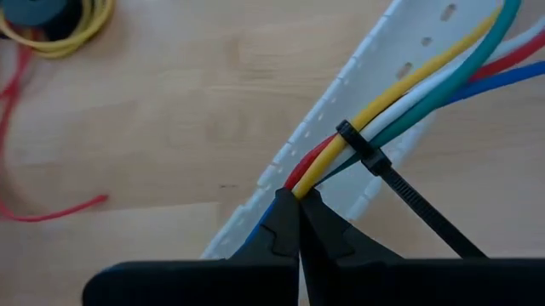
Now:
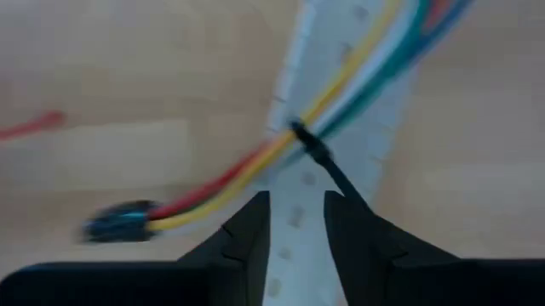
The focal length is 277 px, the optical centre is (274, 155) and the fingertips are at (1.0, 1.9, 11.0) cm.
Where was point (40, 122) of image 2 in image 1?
[90, 204]
